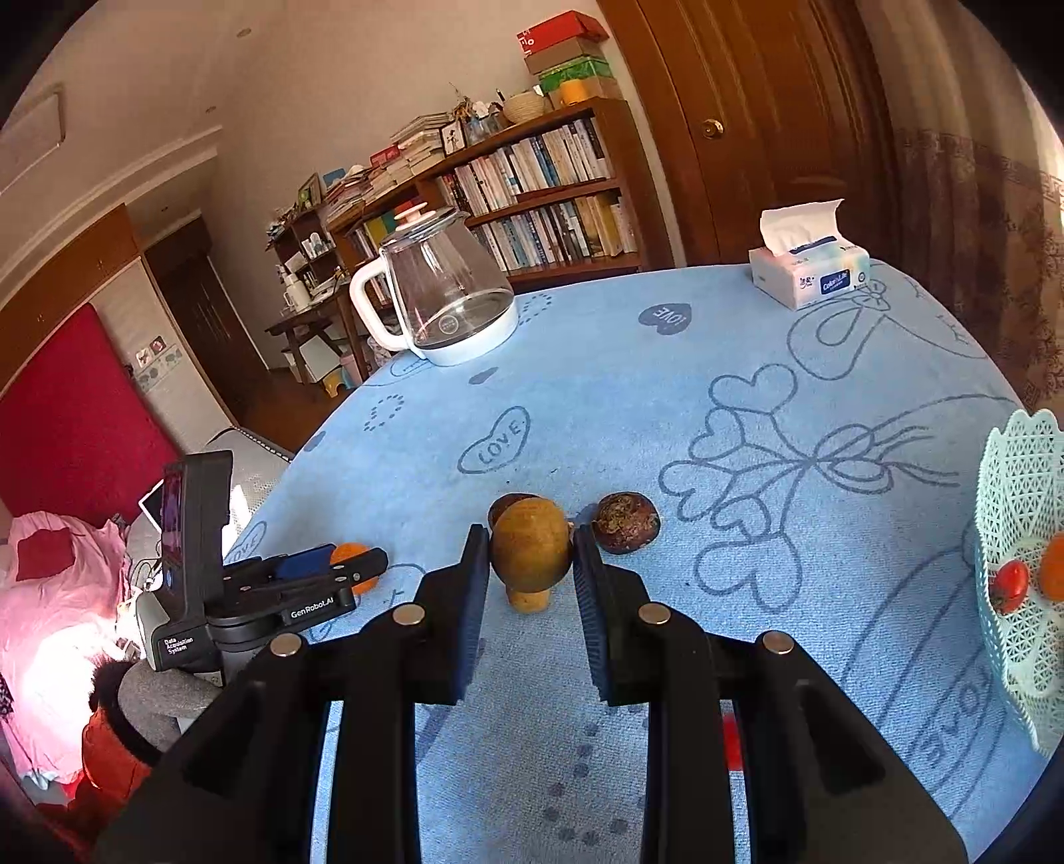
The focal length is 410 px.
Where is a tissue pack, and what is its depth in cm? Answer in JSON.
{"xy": [806, 262], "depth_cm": 32.0}
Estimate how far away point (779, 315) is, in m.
0.34
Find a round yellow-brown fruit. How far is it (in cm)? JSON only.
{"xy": [530, 538], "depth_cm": 10.9}
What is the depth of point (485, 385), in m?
0.43
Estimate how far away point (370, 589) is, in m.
0.27
